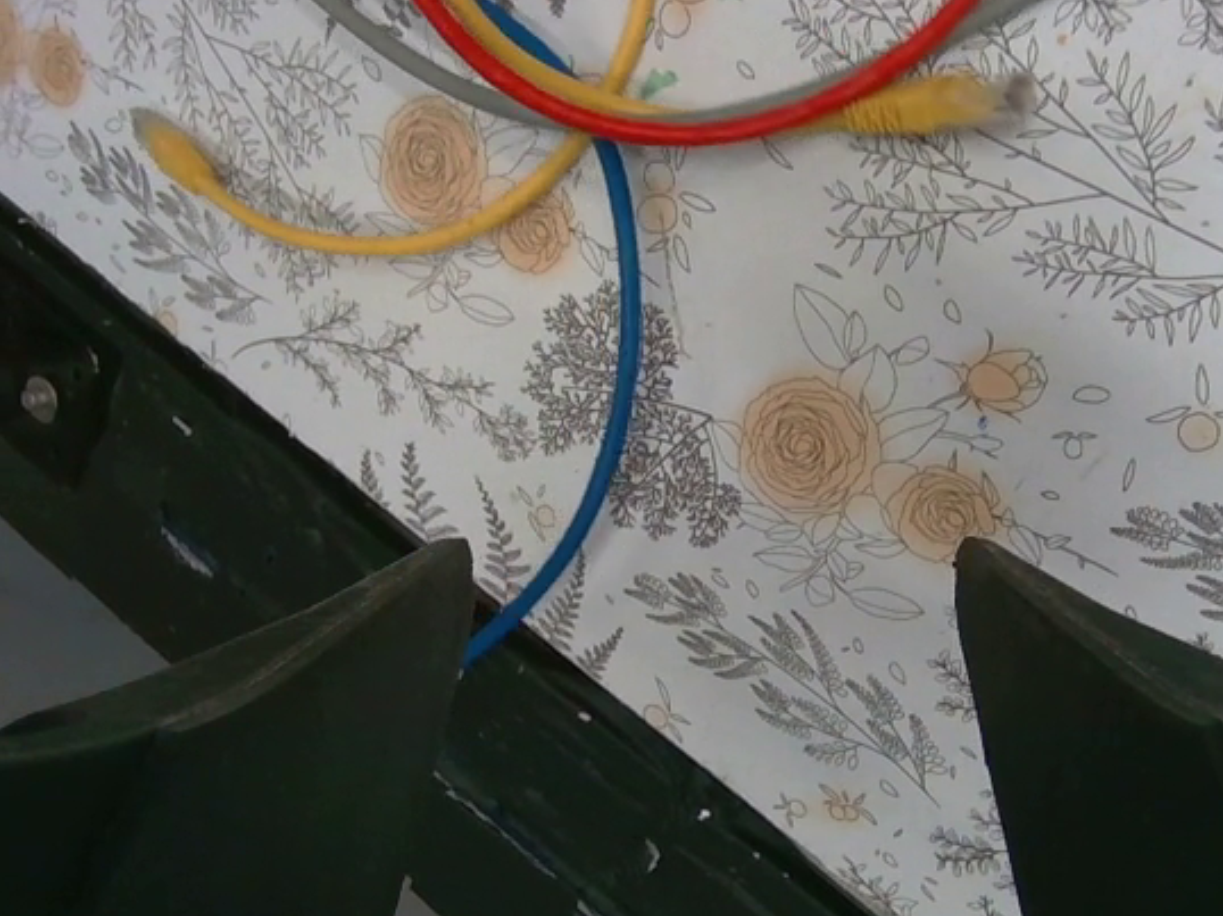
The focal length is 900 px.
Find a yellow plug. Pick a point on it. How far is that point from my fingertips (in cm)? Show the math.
Where the fingertips would meet: at (710, 561), depth: about 14.9 cm
Yellow plug: at (953, 101), depth: about 21.2 cm
Ahead = object depth - fingertip depth = 21.2 - 14.9 = 6.3 cm
Right of the fingertips: about 5.7 cm
Down from the fingertips: about -10.1 cm
Distance = sqrt(ahead^2 + right^2 + down^2) = sqrt(6.3^2 + 5.7^2 + (-10.1)^2) = 13.2 cm
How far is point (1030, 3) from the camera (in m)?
0.206
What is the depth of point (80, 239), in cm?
34.4
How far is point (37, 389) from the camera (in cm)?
36.1
